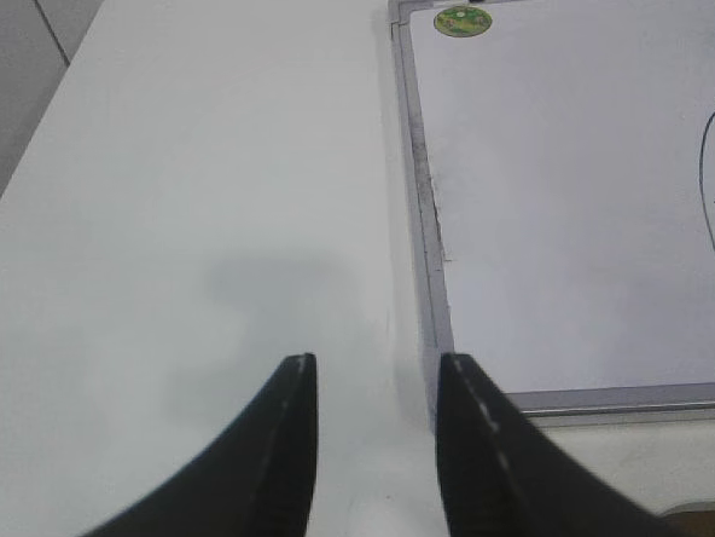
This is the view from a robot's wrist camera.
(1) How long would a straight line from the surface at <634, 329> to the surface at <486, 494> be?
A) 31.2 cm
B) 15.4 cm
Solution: A)
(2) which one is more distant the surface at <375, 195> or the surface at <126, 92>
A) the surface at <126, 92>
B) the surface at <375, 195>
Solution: A)
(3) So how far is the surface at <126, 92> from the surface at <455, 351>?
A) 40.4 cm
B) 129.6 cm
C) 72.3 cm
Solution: A)
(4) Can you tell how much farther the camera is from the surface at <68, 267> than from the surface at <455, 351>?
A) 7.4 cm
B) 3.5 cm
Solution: A)
